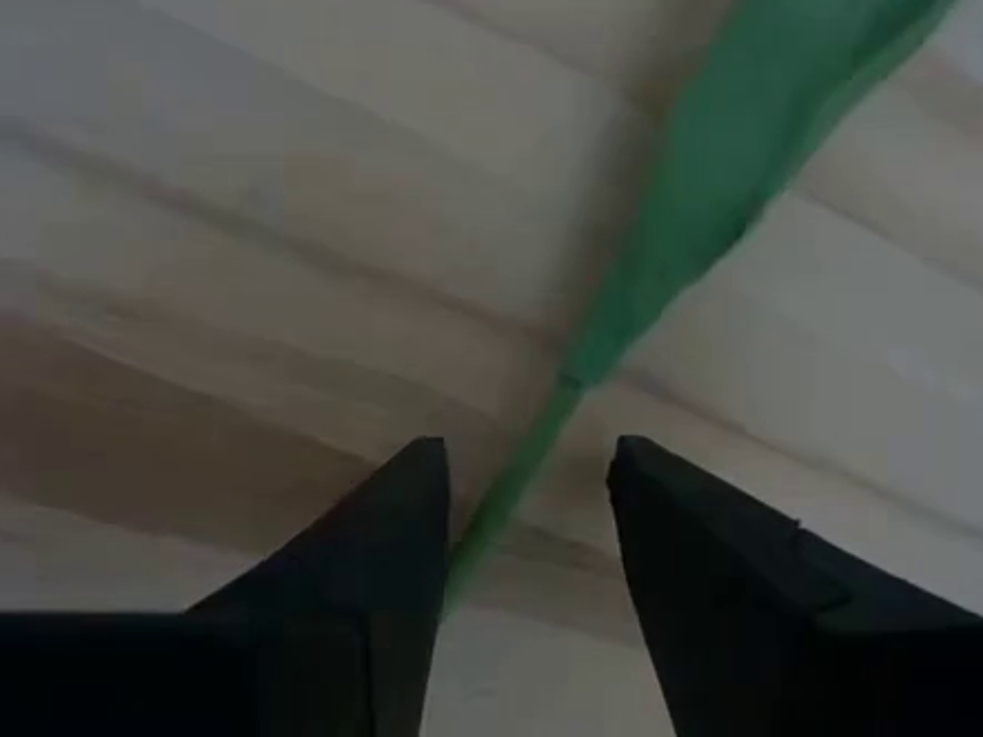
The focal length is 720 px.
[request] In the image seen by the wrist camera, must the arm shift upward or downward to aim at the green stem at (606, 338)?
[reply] up
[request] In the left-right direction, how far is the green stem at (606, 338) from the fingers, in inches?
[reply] right: 0.4
